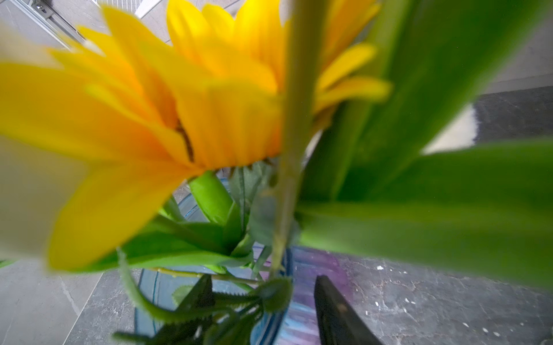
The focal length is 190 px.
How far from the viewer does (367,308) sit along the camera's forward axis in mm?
233

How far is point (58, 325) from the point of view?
499 mm

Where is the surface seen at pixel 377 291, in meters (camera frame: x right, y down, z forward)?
(0.137, 0.136, 0.237)

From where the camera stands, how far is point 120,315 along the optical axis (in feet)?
1.329

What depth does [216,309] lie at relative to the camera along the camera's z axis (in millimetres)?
84

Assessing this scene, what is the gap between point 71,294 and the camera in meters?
0.518

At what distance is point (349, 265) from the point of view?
262mm

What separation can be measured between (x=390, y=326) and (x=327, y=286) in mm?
210

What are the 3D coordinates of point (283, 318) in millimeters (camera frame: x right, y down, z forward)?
(8, 66, 94)

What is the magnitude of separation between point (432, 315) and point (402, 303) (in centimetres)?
2.6

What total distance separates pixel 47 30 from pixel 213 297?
718mm

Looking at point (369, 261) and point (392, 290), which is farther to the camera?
point (369, 261)

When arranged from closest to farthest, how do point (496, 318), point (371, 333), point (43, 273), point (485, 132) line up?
point (371, 333) < point (496, 318) < point (485, 132) < point (43, 273)

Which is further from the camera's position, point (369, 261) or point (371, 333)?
point (369, 261)

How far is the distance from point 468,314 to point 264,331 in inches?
9.43

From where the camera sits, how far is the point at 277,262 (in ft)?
0.273

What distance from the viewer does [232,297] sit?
0.093 metres
